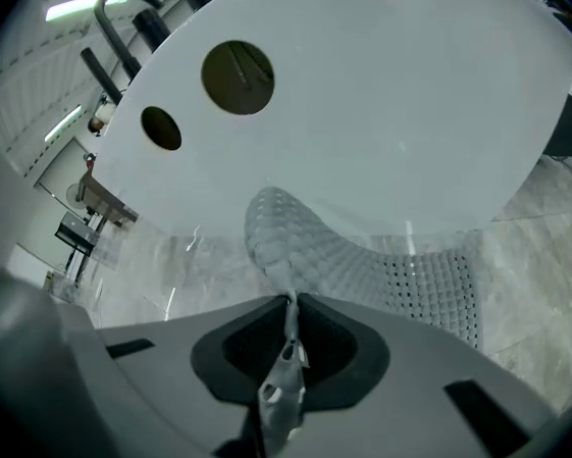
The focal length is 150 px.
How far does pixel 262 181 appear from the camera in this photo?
315mm

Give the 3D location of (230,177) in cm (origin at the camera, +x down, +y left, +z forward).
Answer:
(-11.3, 12.4, 32.3)

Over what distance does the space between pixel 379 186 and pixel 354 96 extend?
6.74 inches

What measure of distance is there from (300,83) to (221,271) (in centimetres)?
62.1

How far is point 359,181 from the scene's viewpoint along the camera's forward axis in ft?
0.85

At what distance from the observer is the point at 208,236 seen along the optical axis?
70.8cm

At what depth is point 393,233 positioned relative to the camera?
1.239 ft

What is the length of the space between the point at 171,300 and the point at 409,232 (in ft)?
3.18

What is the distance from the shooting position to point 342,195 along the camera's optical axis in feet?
0.99

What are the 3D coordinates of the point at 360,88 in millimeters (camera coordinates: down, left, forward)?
(-168, -87, 130)

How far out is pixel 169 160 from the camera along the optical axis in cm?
29.9

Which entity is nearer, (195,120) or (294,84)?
(294,84)

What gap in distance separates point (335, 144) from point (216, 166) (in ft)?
0.80

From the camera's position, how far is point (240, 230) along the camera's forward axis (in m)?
0.56

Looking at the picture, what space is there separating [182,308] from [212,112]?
71.9 centimetres

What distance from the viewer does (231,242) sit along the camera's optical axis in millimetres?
641

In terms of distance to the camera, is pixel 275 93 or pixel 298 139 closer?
pixel 275 93

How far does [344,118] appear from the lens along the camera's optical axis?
17.1cm

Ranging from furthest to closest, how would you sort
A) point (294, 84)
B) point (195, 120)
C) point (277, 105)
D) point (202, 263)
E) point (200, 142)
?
point (202, 263) > point (200, 142) > point (195, 120) > point (277, 105) > point (294, 84)

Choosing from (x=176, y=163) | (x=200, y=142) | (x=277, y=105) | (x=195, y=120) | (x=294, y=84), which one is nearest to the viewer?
(x=294, y=84)

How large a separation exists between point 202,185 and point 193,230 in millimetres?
409

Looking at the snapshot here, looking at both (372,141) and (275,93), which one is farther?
(372,141)

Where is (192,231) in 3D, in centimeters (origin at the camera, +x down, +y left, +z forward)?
(1.4, 46.3, 70.0)
